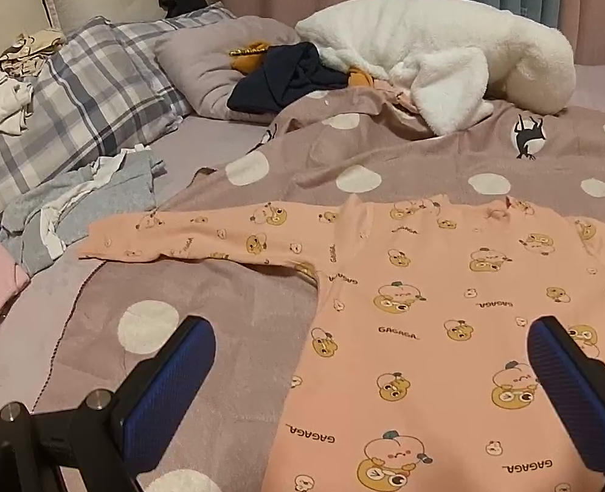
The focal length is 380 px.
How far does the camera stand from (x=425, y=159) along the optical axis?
53.0 cm

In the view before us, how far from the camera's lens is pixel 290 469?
20.2cm

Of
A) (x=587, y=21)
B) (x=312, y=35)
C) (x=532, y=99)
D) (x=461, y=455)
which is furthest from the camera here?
(x=587, y=21)

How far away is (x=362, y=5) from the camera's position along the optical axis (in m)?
0.647

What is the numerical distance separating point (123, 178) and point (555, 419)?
0.604m

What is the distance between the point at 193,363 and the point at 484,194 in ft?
1.480

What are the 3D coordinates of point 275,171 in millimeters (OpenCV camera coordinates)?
(-39, -105, 522)

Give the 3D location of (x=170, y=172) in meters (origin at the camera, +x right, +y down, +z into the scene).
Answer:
(-0.221, -0.114, 0.580)

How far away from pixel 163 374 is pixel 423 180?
1.537ft

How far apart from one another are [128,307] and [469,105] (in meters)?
0.557

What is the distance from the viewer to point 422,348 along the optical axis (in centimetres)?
26.7

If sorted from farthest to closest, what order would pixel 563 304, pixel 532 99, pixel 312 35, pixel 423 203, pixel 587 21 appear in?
1. pixel 587 21
2. pixel 312 35
3. pixel 532 99
4. pixel 423 203
5. pixel 563 304

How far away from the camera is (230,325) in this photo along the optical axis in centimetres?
31.3

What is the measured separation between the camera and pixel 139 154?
1.925ft

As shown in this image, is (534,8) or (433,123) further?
(534,8)

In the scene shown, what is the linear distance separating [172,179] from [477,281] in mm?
461

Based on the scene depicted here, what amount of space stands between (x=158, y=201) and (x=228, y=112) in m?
0.316

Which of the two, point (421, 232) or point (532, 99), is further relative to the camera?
point (532, 99)

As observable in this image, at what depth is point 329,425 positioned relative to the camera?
0.226 meters

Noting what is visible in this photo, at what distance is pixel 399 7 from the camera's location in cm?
58.8

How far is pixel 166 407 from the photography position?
0.273 ft

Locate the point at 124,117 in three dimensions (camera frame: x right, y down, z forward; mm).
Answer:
(-337, -222, 602)
